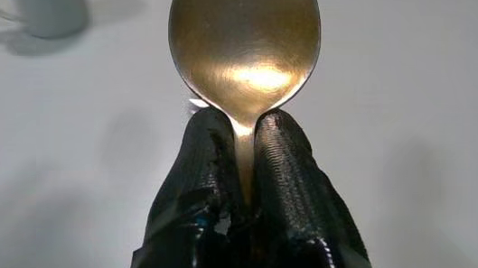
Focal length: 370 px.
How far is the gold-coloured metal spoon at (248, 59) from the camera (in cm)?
11.6
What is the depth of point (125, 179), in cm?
24.3
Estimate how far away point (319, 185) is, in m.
0.068
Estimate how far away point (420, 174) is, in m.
0.240
